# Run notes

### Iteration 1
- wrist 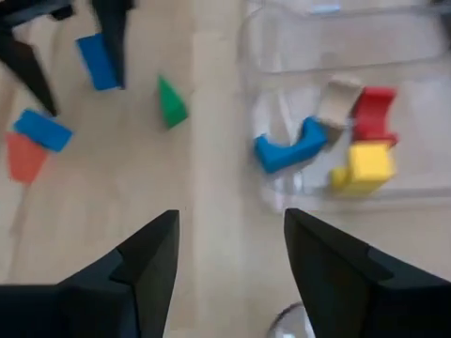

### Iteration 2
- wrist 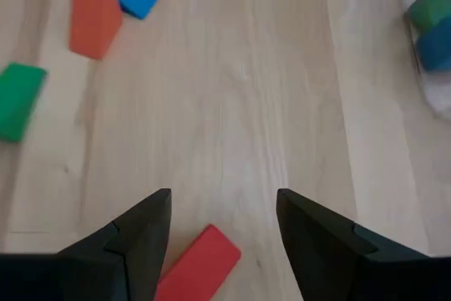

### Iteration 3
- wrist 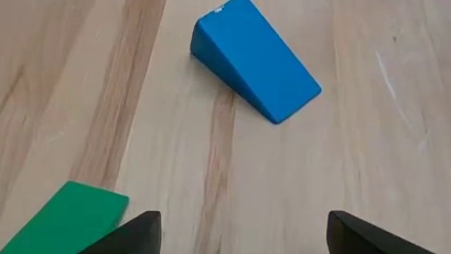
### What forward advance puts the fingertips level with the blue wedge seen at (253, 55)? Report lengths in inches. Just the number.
3

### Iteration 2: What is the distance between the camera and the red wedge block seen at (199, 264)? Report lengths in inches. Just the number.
6

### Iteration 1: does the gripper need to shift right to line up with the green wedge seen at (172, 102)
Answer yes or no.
No.

